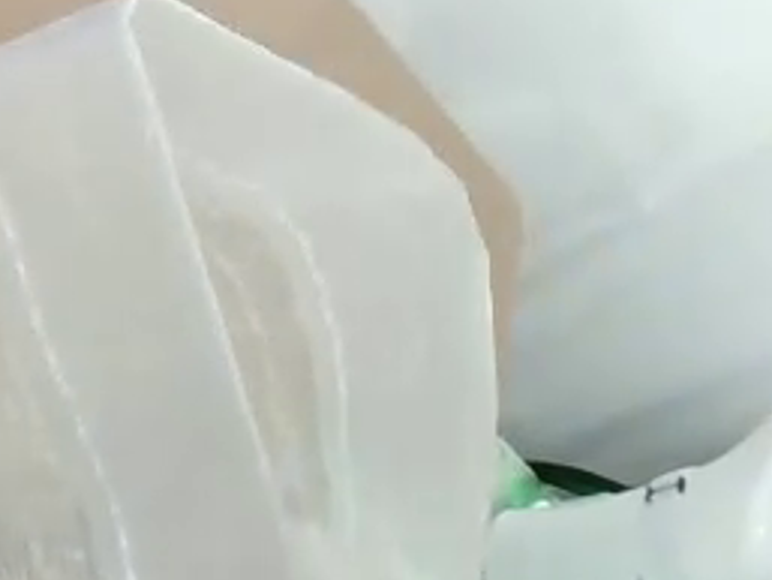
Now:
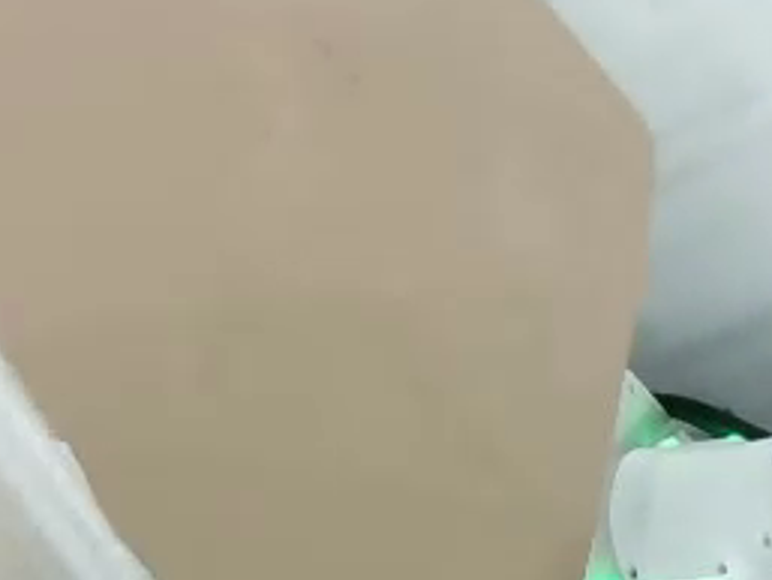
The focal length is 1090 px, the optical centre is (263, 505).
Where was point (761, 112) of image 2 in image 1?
[626, 204]
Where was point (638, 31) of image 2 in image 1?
[506, 129]
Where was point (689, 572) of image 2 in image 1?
out of view
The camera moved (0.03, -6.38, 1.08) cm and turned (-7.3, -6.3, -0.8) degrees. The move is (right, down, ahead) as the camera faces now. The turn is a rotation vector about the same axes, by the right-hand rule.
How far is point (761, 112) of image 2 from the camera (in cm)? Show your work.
Same point in image 1: (626, 204)
Lens distortion: too large to triangulate
Depth by eye ~ 133.6 cm
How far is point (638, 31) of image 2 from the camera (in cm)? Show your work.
Same point in image 1: (506, 129)
Lens distortion: too large to triangulate
Depth by eye ~ 130.0 cm
